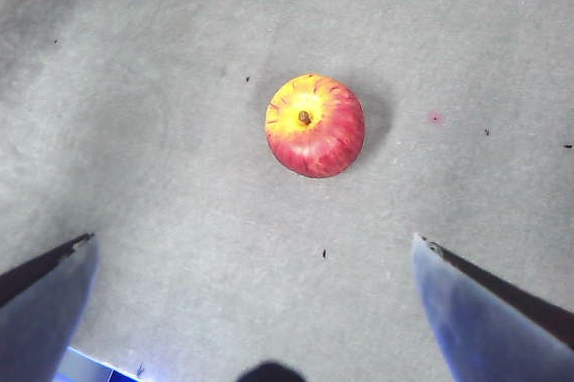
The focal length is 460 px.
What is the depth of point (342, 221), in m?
0.343
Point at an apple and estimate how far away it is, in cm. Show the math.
Position in the image: (314, 127)
Edges: (315, 74), (315, 177)
Size in pixels = 177 - 74 = 103 px
Real size: about 7.2 cm
Distance = focal length * real size / size in pixels = 460 * 7.2 / 103 = 32.2 cm
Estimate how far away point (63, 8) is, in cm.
48.2
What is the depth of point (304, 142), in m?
0.305
